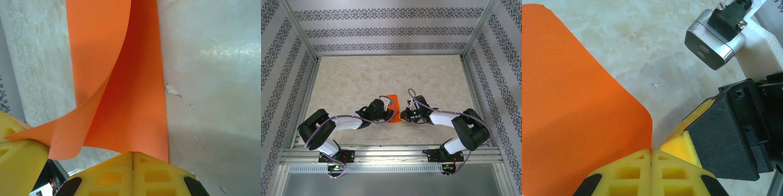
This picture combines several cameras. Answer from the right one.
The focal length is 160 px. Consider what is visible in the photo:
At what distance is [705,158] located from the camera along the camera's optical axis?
0.362 feet

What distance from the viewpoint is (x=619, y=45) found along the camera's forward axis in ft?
0.612

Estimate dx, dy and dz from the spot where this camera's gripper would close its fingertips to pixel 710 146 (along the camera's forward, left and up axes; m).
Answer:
(0.016, -0.041, 0.002)

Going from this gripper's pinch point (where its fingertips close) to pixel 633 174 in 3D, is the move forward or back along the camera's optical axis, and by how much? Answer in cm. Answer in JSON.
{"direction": "back", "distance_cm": 2.1}

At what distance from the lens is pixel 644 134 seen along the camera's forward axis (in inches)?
6.56

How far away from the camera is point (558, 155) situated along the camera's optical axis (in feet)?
0.407

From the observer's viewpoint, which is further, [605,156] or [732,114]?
[605,156]

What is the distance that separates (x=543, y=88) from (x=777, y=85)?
6.73 inches

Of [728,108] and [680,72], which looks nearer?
[728,108]

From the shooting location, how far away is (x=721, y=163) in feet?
0.355

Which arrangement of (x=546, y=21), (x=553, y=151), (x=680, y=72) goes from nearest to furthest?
(x=553, y=151) → (x=546, y=21) → (x=680, y=72)

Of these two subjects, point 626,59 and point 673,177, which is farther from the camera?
point 626,59

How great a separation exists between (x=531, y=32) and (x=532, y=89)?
55 millimetres

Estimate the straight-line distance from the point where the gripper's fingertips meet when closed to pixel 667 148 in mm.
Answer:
37

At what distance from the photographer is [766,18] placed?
0.476 meters

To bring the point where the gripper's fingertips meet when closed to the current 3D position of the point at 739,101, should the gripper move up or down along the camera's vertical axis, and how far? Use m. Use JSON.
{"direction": "up", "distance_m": 0.033}

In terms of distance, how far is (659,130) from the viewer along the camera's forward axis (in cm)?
17.7

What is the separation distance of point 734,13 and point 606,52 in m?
0.125

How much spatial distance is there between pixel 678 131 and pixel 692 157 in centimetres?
2.4

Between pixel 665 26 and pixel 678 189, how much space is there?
229 mm

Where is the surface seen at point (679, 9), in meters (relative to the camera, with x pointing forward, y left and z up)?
(0.274, -0.052, 0.154)

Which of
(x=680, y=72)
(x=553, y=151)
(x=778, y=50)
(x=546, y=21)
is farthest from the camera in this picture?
(x=680, y=72)

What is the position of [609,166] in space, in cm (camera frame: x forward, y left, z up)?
(7.1, 1.8, -3.0)

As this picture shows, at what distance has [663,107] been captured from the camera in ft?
0.623

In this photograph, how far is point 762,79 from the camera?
11.8 cm

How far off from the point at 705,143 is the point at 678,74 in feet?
0.416

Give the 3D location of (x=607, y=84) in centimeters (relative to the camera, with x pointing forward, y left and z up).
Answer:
(16.4, 4.3, 1.6)
